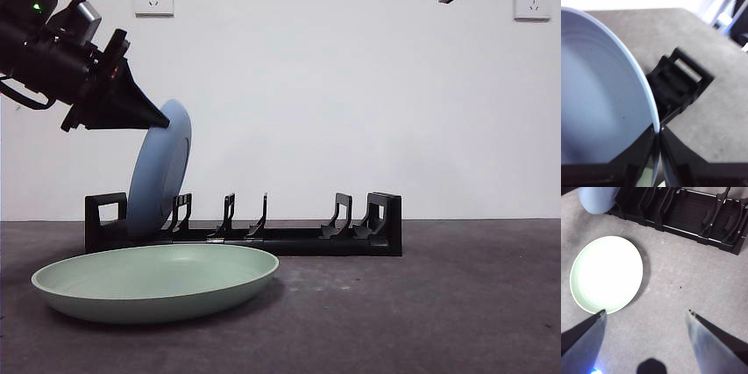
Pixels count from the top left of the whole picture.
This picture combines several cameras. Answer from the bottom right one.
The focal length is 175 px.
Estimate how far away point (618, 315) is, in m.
0.424
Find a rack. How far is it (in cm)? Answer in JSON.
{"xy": [693, 218], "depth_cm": 41.8}
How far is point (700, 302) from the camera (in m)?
0.377
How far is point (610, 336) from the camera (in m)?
0.417
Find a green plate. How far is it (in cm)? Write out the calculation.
Position in the image: (606, 274)
Edges: (606, 236), (606, 311)
Apparent size = 311 - 236 = 75 px
Physical size ≈ 19.0 cm
Depth = focal length * physical size / apparent size = 175 * 19.0 / 75 = 44.3 cm
